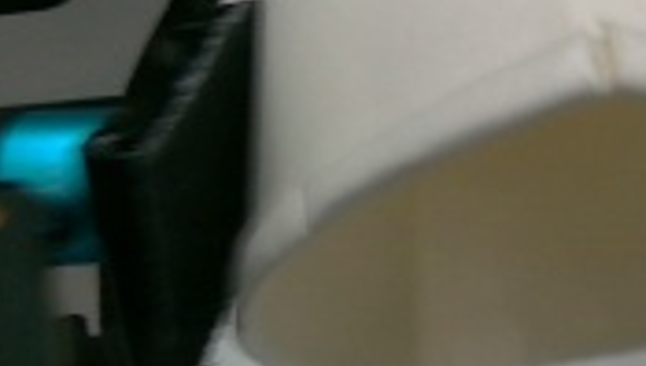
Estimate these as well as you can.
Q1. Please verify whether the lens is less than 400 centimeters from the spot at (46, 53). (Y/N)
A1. Y

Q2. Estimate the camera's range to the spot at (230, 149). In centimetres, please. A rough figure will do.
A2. 10 centimeters

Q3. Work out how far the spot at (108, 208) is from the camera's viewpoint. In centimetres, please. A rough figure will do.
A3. 8 centimeters

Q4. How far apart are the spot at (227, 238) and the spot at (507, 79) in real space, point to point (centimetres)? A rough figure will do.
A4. 4 centimeters

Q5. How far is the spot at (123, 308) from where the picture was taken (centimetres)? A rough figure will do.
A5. 9 centimeters

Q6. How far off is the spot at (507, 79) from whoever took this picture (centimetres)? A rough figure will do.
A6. 6 centimeters

